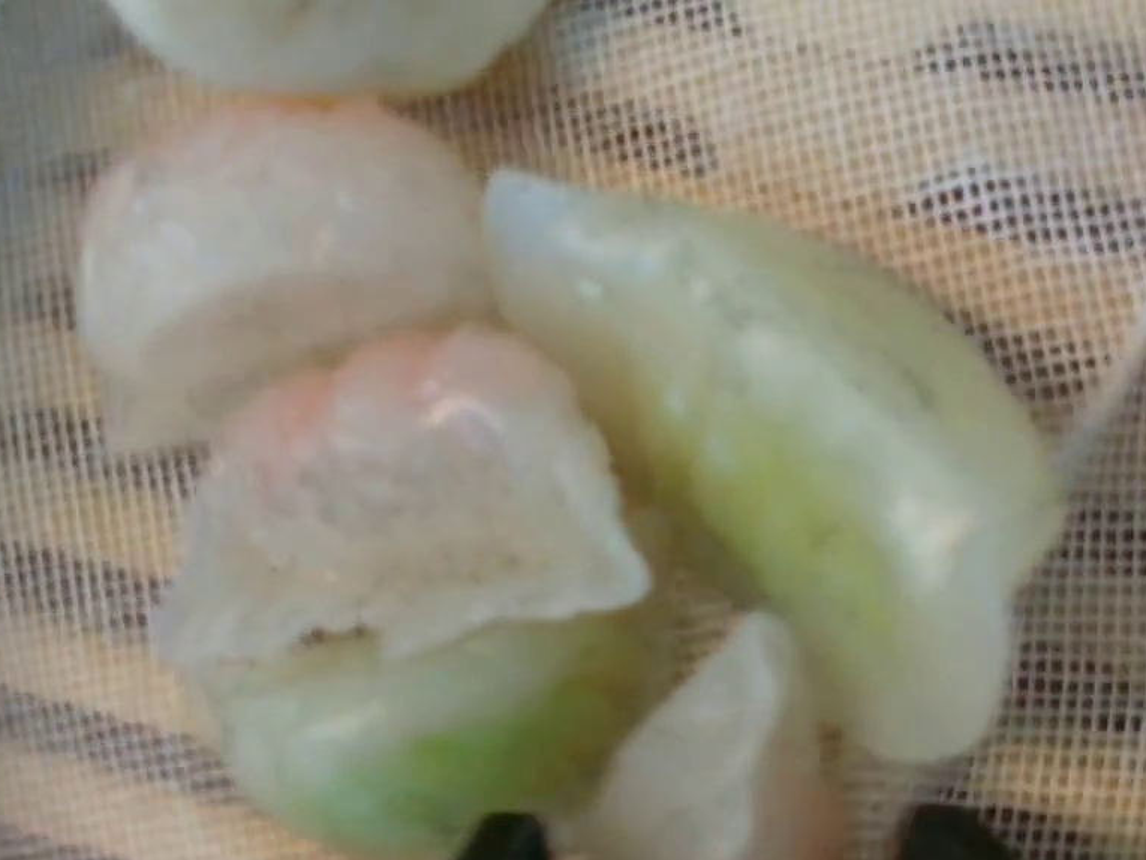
the whitish pink dumpling at [282, 226] max extent	0.036 metres
the whitish pink dumpling at [282, 226] span across	0.023 metres
